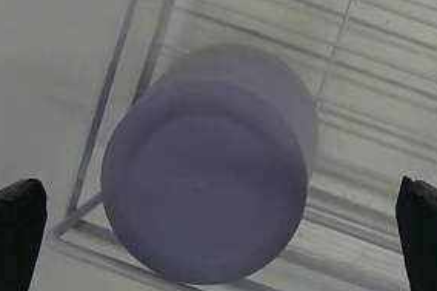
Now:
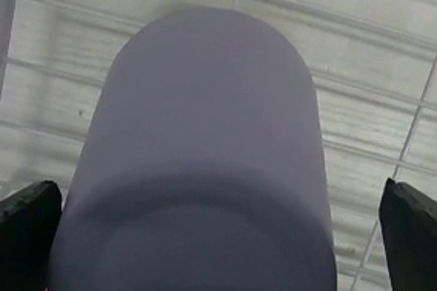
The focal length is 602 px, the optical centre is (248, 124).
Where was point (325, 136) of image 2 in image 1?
[408, 144]
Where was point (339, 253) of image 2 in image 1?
hidden
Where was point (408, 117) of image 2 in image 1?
out of view
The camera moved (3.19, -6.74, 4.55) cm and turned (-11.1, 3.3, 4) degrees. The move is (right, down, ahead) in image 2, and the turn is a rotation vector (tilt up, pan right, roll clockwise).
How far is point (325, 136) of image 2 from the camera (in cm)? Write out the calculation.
Match in image 1: (408, 144)
Lens distortion: small
Corrected for the turn = (408, 144) rotated by (11.1, -3.3, -4) degrees = (370, 17)
Parallax in y = 17 - 136 = -119 px
Pixels from centre = 17 - 124 = -107 px
Depth = (focal length · move down - pixels from centre · move ahead) / parallax = (602 · (-6.74) - (-107) · 4.55) / (-119) = (-4057.48 - (-486.85)) / (-119) = -3570.63 / (-119) = 30.0 cm
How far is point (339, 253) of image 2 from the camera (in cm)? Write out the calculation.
Match in image 1: hidden, so can't triangulate
Depth by eye ≈ 31.7 cm
